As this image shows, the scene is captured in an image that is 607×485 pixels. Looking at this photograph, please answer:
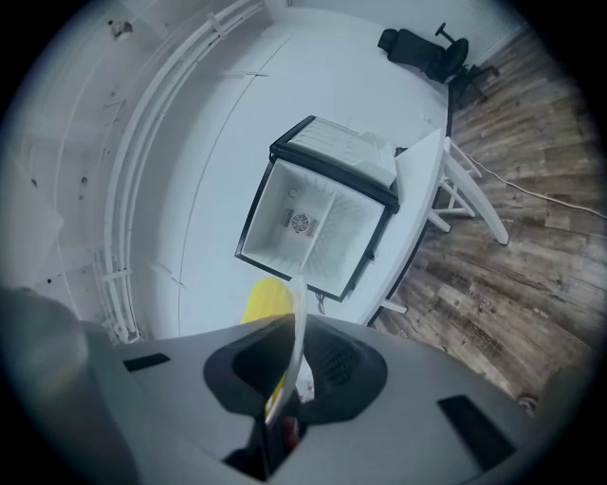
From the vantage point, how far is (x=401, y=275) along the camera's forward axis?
1.11 metres

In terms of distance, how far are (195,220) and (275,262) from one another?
3.666 ft

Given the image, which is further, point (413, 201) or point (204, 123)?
point (204, 123)

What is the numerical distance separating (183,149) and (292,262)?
160.0cm

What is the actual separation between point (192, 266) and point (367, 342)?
1.67 meters

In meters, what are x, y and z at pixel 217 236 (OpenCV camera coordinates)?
(-0.749, -0.065, 1.182)

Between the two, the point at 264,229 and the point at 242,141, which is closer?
the point at 264,229

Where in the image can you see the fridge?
(318, 223)

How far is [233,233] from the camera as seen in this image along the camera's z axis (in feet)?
3.83

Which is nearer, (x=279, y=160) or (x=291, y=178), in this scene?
(x=279, y=160)

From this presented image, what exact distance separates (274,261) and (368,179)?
1.484 feet

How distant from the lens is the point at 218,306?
130.5cm

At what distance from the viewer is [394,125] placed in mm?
934

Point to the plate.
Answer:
(300, 317)

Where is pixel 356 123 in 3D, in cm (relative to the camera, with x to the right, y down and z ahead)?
(46.4, -101.3, 95.7)

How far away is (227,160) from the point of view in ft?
3.49

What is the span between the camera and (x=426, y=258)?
0.94 m

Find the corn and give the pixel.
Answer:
[267,302]

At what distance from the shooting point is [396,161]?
1.804 ft

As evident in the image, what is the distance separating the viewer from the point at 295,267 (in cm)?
59.8
